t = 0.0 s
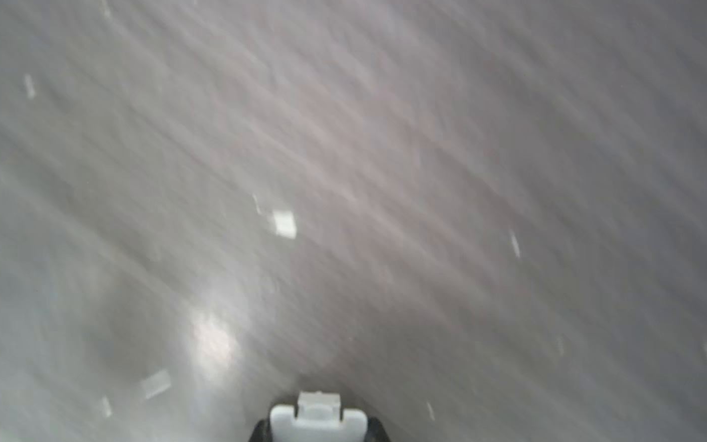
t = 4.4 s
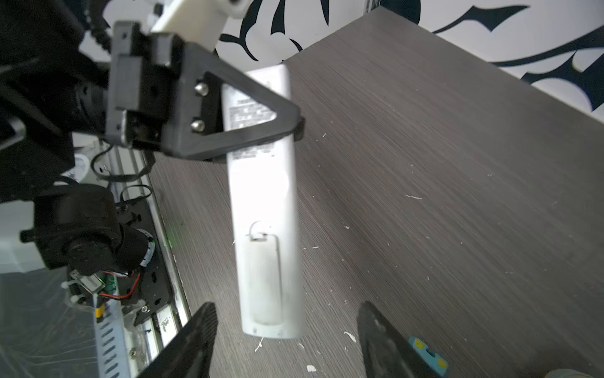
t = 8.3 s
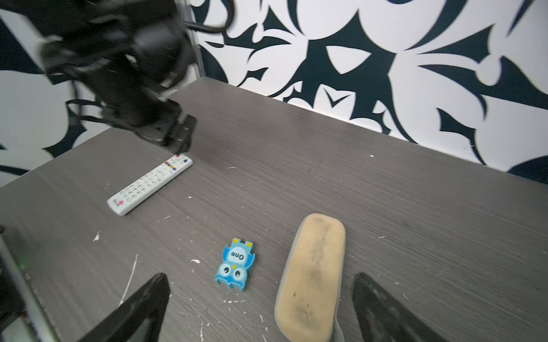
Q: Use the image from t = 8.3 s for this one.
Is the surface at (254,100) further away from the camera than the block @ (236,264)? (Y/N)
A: Y
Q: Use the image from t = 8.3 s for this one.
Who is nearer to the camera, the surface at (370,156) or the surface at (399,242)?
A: That's the surface at (399,242).
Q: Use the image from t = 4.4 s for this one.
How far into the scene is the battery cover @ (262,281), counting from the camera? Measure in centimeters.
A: Its depth is about 14.8 cm.
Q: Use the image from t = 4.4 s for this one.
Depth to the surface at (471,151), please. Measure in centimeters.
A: 35.6 cm from the camera.
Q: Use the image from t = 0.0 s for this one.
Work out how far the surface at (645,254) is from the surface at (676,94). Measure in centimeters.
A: 3.8 cm or so.
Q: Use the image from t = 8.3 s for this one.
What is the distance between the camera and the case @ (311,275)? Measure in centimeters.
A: Maybe 27.0 cm.
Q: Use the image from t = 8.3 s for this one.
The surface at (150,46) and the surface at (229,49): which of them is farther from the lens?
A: I think the surface at (229,49).
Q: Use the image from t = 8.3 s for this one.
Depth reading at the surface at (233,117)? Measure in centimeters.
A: That's 60.9 cm.
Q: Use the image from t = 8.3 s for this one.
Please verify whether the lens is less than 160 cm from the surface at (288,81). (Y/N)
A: Y
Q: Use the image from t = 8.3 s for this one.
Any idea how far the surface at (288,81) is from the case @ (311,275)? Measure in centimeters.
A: It comes to 57.7 cm.
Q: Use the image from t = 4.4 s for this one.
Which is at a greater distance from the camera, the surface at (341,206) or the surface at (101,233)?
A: The surface at (341,206) is further away.
